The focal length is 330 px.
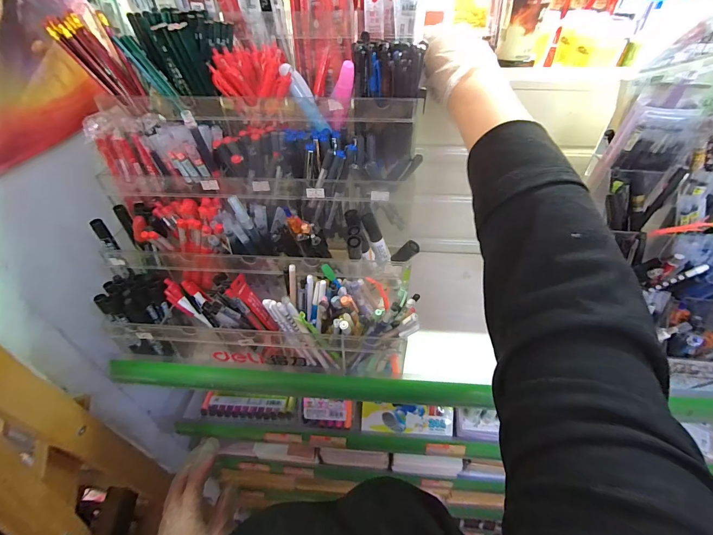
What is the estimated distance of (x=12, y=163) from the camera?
36.8 cm

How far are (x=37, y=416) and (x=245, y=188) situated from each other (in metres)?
0.33

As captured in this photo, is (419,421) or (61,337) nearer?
(61,337)

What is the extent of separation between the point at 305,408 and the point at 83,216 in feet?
1.51

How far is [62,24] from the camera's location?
37.4cm

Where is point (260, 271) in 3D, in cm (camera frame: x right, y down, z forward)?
(-12.5, 0.5, 43.3)

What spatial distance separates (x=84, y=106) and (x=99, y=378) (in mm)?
396

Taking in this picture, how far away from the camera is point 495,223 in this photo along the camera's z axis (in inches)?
11.65

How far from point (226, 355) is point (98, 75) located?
0.39 meters

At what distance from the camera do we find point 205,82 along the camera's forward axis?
0.39m

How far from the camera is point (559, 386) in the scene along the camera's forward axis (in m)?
0.21

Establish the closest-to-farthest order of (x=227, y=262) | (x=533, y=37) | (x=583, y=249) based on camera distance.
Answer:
(x=583, y=249)
(x=227, y=262)
(x=533, y=37)

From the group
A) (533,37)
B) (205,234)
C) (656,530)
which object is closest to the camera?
(656,530)

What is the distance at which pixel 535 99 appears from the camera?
18.27 inches

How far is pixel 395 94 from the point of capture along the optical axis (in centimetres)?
37.9

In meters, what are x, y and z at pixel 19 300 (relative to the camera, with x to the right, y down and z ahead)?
(-0.392, 0.038, 0.384)

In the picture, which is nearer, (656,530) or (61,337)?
(656,530)

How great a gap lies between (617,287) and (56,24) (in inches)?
24.16

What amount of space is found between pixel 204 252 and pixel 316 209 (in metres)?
0.15

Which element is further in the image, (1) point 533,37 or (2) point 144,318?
(1) point 533,37

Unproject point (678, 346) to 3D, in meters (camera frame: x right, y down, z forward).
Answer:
(0.383, 0.095, 0.393)

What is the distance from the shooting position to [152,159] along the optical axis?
39.7cm

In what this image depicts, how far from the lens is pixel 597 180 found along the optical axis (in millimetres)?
436
